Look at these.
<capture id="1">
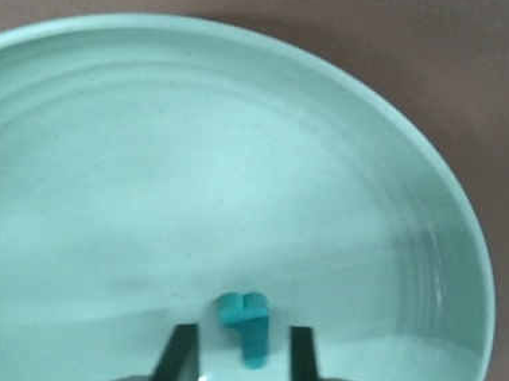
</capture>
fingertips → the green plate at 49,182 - 81 mm
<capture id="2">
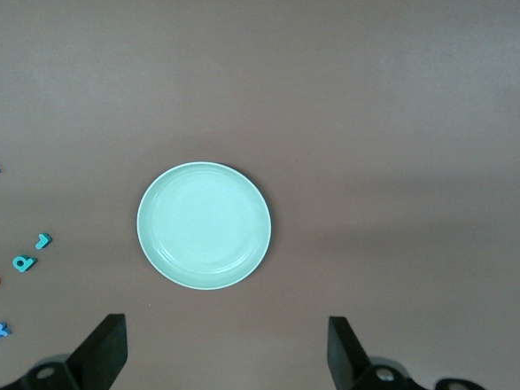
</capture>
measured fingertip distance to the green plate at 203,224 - 371 mm
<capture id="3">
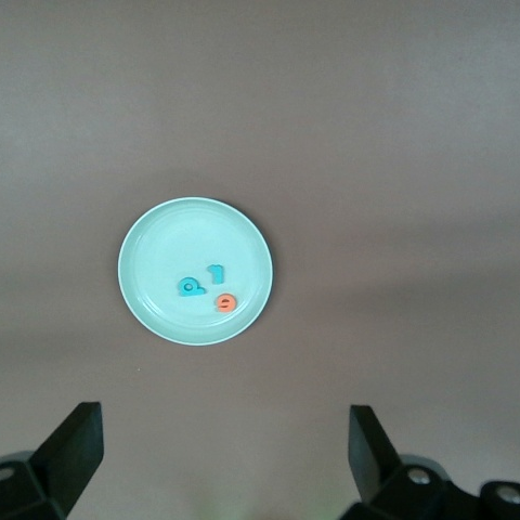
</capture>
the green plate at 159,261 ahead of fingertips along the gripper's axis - 399 mm
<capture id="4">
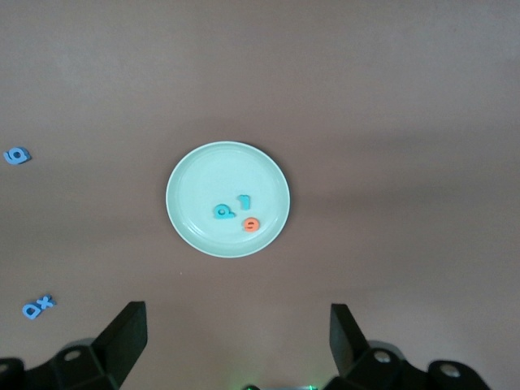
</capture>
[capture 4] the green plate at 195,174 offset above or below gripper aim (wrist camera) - Up: 53 mm
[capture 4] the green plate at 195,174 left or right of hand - Left
